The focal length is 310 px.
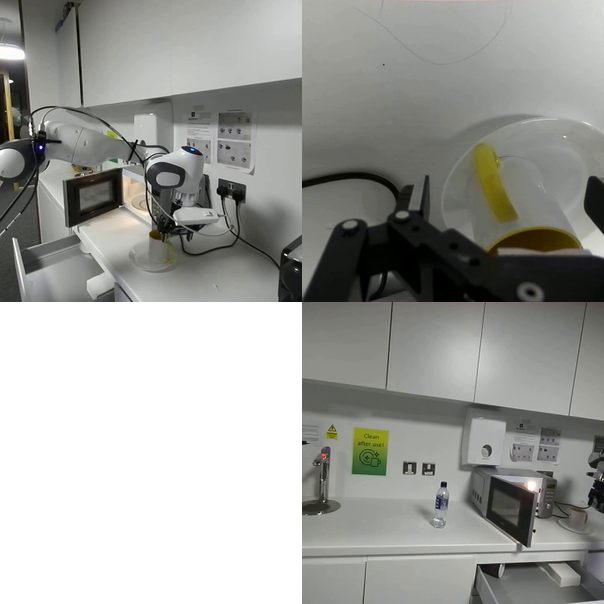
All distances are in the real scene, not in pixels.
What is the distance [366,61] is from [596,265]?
8.40 inches

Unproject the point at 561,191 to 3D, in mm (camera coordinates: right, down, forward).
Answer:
(115, 43, 324)

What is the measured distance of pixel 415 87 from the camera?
25.5cm

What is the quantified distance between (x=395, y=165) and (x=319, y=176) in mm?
74

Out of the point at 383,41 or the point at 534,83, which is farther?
the point at 534,83

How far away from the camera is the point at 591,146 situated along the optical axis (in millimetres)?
293

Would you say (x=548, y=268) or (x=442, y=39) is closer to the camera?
(x=548, y=268)

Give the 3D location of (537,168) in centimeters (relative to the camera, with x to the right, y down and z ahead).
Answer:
(8.4, 1.7, 30.3)

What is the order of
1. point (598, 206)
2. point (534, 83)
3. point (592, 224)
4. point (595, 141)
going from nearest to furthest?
point (598, 206), point (534, 83), point (595, 141), point (592, 224)

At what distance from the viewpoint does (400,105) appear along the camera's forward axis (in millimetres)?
263

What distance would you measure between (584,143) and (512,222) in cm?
12.6

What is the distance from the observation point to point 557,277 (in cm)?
9.0

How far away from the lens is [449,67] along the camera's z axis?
248 millimetres

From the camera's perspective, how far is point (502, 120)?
0.276 m

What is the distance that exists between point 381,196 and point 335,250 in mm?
220

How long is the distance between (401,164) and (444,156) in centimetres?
4.2

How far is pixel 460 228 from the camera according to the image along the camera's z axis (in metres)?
0.325

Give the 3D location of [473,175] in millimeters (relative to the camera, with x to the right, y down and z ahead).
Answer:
(19, 23, 293)

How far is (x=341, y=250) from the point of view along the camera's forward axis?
3.77 inches

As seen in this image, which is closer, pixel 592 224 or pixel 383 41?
pixel 383 41

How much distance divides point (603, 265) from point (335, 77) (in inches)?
8.98

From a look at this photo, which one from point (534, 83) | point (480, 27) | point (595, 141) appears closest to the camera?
point (480, 27)

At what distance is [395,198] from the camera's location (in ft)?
1.006
